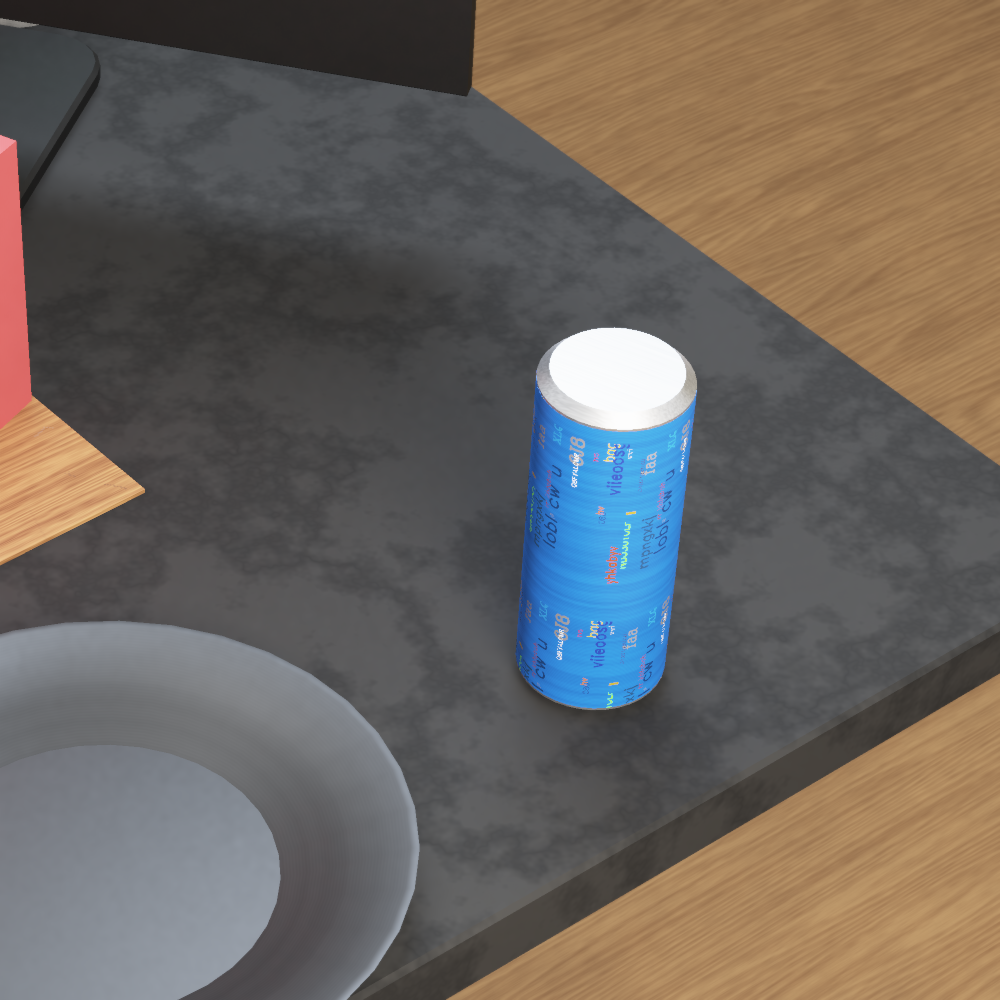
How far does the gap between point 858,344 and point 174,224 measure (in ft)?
3.95

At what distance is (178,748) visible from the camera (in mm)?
1055

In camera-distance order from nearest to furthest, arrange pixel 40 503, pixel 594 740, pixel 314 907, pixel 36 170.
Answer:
pixel 314 907 < pixel 594 740 < pixel 40 503 < pixel 36 170

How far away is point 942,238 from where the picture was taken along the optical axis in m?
2.54

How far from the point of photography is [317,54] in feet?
4.12

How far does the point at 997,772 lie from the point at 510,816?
1.08 metres

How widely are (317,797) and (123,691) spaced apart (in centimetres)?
8.3

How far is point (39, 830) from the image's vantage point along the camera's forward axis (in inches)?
40.32

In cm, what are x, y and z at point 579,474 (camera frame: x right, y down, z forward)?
(2.6, -0.8, 101.5)

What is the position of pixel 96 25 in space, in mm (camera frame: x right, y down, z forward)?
(-165, -195, 1271)

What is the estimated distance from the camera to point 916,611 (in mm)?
1135

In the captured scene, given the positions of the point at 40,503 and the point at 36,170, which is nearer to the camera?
the point at 40,503

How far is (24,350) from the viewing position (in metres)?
1.18

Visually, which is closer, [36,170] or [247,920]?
[247,920]

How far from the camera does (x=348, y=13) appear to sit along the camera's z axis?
1.24 m

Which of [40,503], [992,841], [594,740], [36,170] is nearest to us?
[594,740]

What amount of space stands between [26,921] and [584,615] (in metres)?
0.21

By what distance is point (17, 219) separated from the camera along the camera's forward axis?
3.748 ft

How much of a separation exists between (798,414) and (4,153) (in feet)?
1.07

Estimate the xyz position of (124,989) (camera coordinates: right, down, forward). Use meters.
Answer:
(-0.118, 0.154, 0.974)

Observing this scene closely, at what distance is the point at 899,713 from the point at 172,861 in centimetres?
27.3

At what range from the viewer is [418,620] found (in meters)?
1.12
